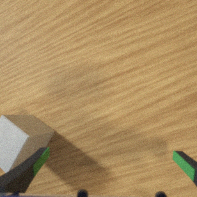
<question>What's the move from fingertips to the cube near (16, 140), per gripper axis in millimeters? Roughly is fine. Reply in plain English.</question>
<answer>The fingertips need to go 90 mm left, 7 mm up and 10 mm forward.</answer>
